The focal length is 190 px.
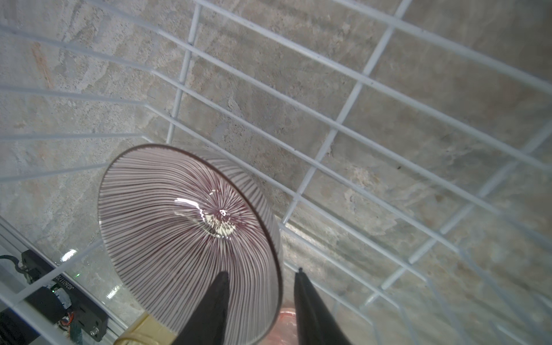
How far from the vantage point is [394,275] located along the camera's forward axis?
0.15 m

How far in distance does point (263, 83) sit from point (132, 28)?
0.421 feet

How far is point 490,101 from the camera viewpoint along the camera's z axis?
108 millimetres

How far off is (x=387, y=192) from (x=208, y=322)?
134mm

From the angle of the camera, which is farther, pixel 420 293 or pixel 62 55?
pixel 62 55

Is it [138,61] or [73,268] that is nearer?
[138,61]

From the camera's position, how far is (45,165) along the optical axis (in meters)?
0.27

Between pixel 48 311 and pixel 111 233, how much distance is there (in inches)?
14.44

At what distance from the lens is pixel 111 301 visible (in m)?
0.31

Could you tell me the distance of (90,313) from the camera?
0.33m

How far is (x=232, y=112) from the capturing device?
159mm

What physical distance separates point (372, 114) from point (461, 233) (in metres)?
0.10

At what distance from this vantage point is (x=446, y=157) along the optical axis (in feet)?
0.40

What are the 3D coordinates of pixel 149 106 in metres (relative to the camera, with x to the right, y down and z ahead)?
(-0.105, -0.058, 0.182)

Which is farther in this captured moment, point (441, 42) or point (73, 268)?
point (73, 268)

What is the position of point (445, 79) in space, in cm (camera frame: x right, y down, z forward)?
(10.6, -5.1, 11.2)

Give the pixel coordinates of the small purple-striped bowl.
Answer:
[185,215]

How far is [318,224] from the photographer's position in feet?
0.53
